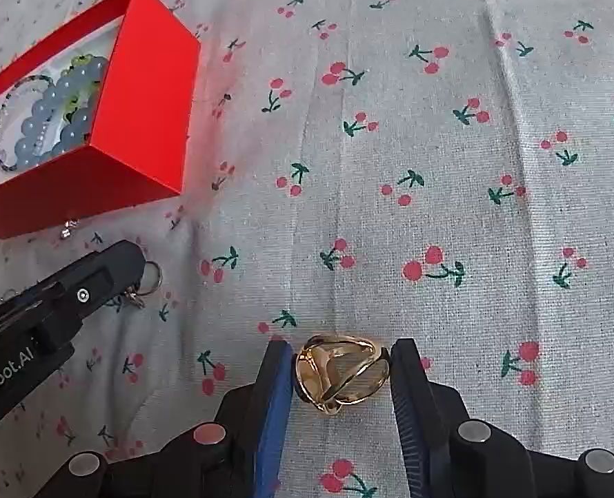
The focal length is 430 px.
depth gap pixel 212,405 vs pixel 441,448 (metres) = 0.080
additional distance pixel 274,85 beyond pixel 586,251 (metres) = 0.063
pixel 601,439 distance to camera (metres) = 0.095
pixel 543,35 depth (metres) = 0.127
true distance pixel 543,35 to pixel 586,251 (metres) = 0.084
